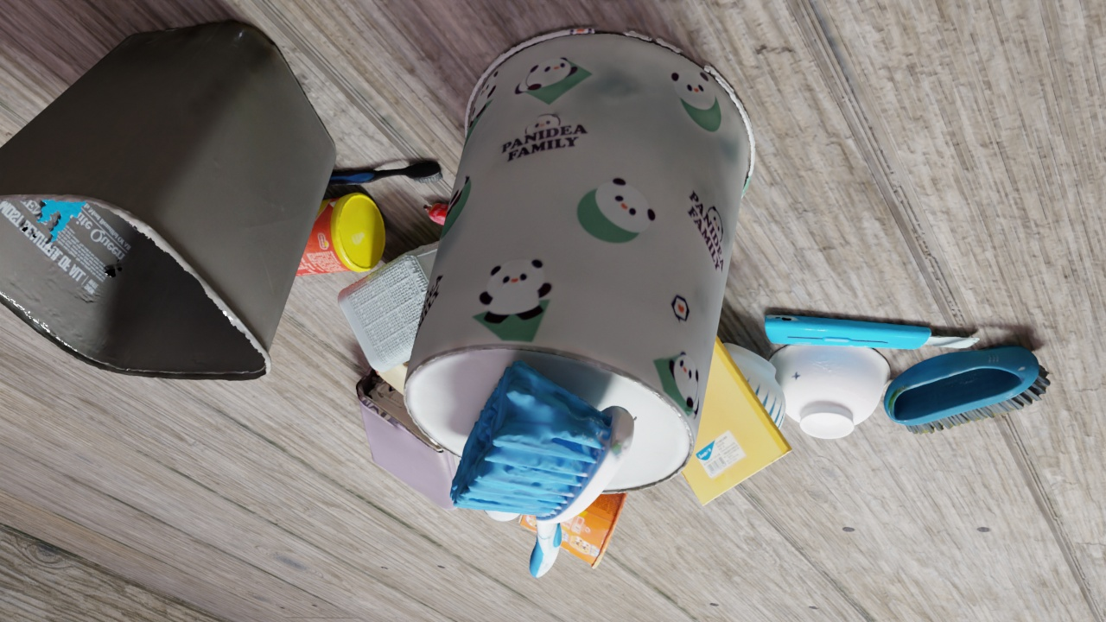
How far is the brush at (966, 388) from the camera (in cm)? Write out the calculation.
Edge pixels: (884, 410), (1046, 370)
Actual size across the view ≈ 15.4 cm
Size in pixels = sqrt((1046 - 884)^2 + (410 - 370)^2) = 167 px
Focal length ≈ 790 px
Depth = focal length * actual size / size in pixels = 790 * 15.4 / 167 = 72.9 cm
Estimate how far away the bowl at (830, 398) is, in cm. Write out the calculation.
Edge pixels: (776, 373), (890, 373)
Actual size across the view ≈ 11.3 cm
Size in pixels = 890 - 776 = 114 px
Depth = focal length * actual size / size in pixels = 790 * 11.3 / 114 = 78.3 cm
